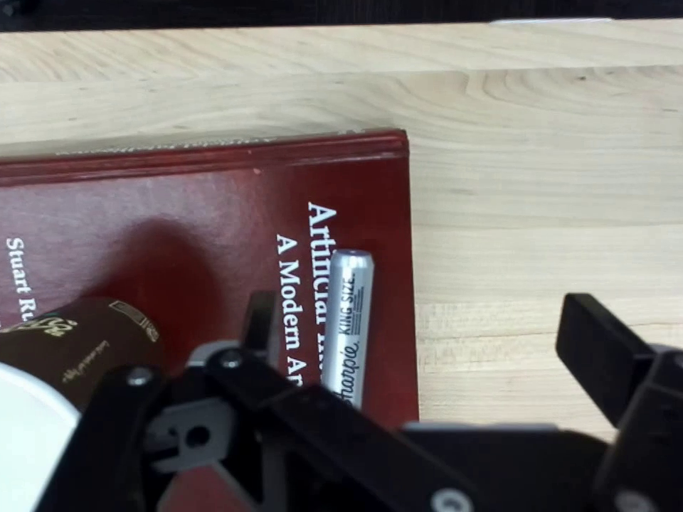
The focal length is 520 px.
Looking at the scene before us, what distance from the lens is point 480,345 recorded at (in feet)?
1.012

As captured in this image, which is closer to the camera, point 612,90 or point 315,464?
point 315,464

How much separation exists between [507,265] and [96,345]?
21.6cm

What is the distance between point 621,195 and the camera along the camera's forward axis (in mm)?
295

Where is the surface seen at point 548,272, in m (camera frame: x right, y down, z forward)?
(0.117, 0.010, 0.302)

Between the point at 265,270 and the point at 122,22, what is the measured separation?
1038 mm

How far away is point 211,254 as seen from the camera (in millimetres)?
251

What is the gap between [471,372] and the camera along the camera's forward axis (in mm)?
311

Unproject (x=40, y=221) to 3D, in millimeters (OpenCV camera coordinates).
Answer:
(-143, -16, 242)

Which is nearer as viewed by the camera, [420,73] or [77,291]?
[77,291]

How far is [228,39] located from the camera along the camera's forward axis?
0.878 feet

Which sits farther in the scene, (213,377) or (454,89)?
(454,89)

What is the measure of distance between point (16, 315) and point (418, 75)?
237mm

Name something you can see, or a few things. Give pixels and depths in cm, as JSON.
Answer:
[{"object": "marker", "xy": [351, 328], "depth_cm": 24.1}]

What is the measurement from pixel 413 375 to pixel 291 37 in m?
0.186

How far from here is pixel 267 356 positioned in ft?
0.416

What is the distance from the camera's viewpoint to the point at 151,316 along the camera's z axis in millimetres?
256

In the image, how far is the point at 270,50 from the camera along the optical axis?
10.61 inches
